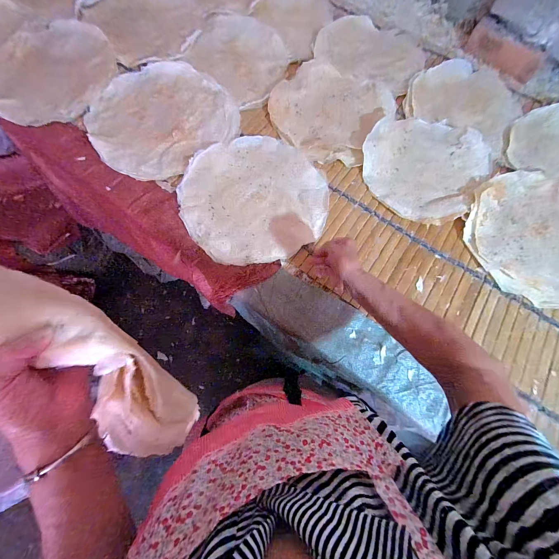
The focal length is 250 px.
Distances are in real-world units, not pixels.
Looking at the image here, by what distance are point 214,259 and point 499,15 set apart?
3.697ft

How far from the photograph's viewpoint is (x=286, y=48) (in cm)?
77.5

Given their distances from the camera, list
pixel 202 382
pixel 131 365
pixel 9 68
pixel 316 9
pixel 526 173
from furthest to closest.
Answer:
pixel 202 382 > pixel 316 9 > pixel 9 68 > pixel 526 173 > pixel 131 365

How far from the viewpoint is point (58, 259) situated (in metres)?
1.022

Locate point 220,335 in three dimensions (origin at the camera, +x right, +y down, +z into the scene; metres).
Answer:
(-0.292, 0.276, 1.254)

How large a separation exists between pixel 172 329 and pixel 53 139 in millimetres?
891

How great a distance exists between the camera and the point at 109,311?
1.262 m

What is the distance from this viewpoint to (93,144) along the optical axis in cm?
62.0

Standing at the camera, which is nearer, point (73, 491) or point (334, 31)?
point (73, 491)

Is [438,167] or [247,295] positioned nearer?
[247,295]

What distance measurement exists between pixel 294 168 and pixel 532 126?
67.4 cm

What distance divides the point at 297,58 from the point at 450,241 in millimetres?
698

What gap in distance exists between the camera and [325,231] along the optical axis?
572 mm

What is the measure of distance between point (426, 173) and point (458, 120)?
0.222 meters

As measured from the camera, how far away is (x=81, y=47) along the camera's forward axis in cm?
71.4

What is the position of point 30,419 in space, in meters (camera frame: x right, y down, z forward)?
(-0.203, 0.114, 0.206)

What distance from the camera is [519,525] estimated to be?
158 mm

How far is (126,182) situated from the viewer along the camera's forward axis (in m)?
0.593

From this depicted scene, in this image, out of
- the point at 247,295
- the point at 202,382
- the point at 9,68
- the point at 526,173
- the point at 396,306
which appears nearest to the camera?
the point at 396,306

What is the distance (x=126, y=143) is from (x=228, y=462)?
0.720 m

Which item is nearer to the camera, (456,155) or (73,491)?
(73,491)

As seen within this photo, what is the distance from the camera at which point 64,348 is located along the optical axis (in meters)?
0.214

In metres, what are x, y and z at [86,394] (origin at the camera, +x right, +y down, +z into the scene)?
(-0.180, 0.107, 0.235)
